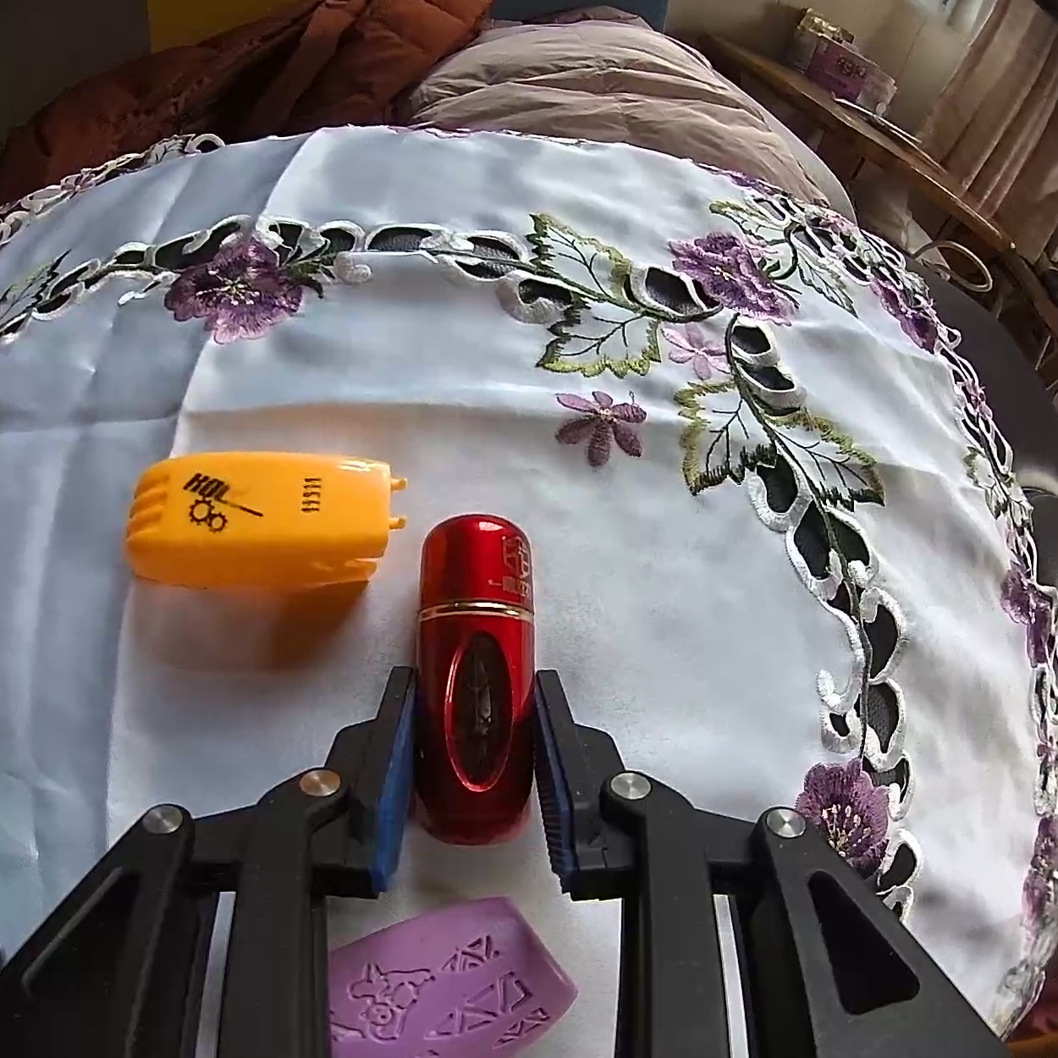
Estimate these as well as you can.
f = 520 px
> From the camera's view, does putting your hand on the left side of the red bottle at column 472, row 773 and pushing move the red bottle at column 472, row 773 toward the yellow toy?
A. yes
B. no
B.
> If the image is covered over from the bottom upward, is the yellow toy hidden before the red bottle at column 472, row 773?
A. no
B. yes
A.
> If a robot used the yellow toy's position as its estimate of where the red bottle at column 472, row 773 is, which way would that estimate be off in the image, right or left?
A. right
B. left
B.
